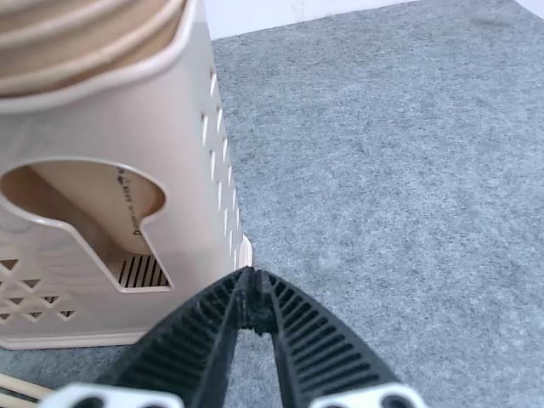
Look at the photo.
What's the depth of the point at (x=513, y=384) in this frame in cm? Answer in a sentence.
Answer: The camera's distance to the point at (x=513, y=384) comes out to 18.3 centimeters.
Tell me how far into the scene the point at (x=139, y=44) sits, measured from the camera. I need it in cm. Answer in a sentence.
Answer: The image puts the point at (x=139, y=44) at a depth of 9.0 centimeters.
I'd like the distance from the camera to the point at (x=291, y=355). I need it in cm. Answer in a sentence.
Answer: Measured from the camera, the point at (x=291, y=355) is 8.7 centimeters away.
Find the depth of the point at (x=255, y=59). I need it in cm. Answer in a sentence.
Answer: The point at (x=255, y=59) lies at roughly 39.6 centimeters from the camera.
